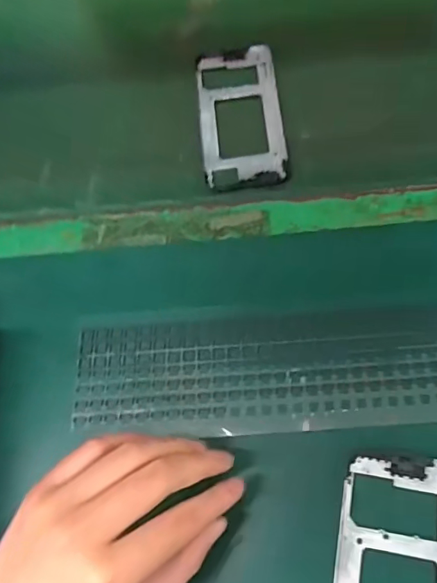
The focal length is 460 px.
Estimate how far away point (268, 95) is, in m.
0.424
